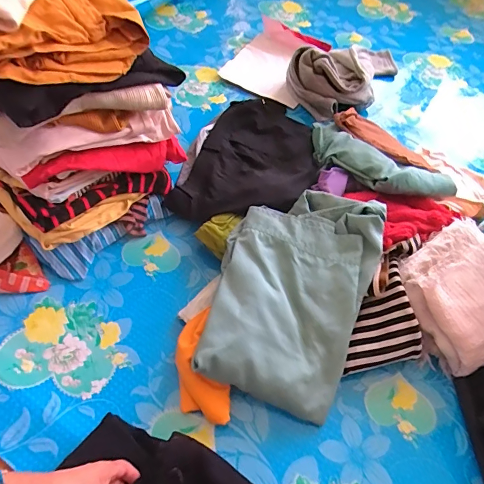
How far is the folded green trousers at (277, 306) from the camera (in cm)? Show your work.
Edges: (326, 193), (257, 399)
True size: about 36.9 cm
Apparent size = sqrt((326 - 257)^2 + (399 - 193)^2) = 217 px
Focal length: about 390 px
Distance from the camera = focal length * true size / apparent size = 390 * 36.9 / 217 = 66.3 cm
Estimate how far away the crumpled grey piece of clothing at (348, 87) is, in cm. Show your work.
Edges: (286, 72), (397, 72)
True size: about 29.7 cm
Apparent size = 397 - 286 = 111 px
Distance from the camera = focal length * true size / apparent size = 390 * 29.7 / 111 = 104.4 cm
